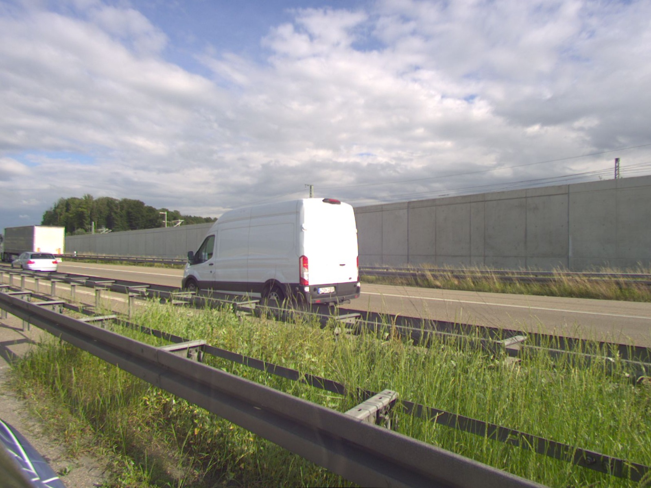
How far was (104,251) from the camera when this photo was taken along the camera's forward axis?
62.3 metres

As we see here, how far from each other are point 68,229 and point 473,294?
133 feet

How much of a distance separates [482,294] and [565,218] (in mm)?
8492

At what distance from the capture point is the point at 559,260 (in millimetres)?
21502

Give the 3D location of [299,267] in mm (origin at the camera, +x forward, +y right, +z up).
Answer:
(8834, -548, -493)

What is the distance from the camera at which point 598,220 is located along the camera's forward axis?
2027 centimetres

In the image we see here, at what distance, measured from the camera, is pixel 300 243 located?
8.89 metres

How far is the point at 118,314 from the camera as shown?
9.83 meters

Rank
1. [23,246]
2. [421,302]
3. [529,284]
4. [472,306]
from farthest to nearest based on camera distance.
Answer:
1. [23,246]
2. [529,284]
3. [472,306]
4. [421,302]

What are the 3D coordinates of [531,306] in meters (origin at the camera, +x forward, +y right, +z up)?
(11.77, 6.11, -1.80)

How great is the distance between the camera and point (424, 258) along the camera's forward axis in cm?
731

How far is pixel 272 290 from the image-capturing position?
9448mm

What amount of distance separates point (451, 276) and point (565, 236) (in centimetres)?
1690

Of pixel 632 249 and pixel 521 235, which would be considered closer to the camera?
pixel 632 249

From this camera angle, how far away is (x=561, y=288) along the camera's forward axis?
52.5ft

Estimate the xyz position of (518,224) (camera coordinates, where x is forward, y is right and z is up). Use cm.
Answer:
(2295, 1114, 111)

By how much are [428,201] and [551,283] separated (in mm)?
11854

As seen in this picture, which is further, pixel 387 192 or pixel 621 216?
pixel 621 216

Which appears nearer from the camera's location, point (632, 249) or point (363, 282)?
point (363, 282)

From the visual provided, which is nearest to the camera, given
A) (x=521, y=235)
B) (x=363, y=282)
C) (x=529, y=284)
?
(x=363, y=282)

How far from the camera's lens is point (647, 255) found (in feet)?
61.8

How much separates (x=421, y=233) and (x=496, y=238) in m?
18.6

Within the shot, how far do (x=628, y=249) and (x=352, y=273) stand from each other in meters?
18.4
